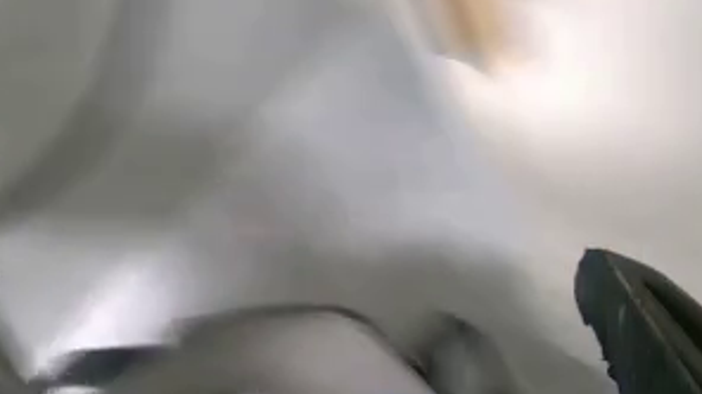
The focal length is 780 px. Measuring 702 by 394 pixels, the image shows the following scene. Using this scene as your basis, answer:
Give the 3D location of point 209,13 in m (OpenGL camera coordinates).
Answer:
(-0.142, 0.180, -0.773)

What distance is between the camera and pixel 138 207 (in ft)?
2.915

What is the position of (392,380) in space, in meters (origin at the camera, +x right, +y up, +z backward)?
(0.033, -0.154, -0.642)

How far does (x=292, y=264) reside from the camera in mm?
852

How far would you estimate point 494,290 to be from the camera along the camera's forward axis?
0.750m

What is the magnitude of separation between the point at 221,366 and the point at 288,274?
178 mm

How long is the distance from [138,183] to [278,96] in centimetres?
18.9

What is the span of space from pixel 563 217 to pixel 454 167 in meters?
0.124

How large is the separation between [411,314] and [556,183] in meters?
0.184

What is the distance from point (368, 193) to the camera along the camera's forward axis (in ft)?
2.761

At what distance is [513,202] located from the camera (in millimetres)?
743

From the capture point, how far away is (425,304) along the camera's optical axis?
30.34 inches

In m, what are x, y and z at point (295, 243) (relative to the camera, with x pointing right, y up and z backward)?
(-0.064, -0.053, -0.860)

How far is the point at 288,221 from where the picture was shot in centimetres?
87.5

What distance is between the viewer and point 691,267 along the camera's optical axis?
63.8 cm

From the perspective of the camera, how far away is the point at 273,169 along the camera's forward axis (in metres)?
0.901

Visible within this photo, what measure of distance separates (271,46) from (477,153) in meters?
0.250
